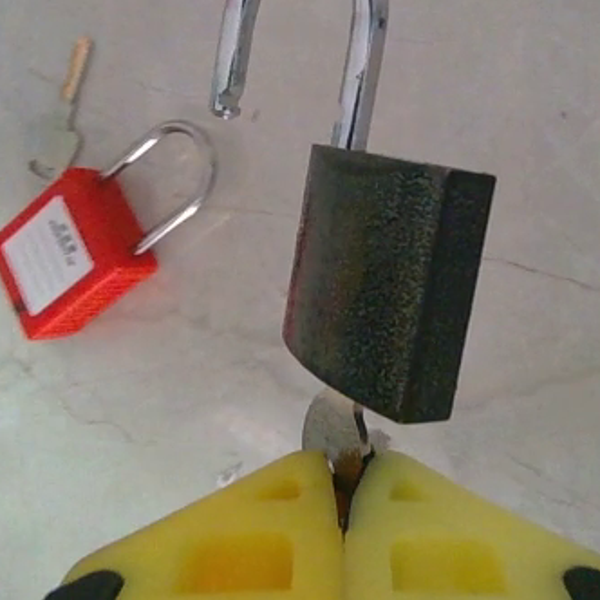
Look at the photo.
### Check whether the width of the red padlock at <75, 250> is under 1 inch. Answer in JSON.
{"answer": false}

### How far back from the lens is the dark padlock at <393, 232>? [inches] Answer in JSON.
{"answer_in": 3.1}

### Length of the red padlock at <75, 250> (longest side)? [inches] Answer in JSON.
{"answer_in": 3.2}

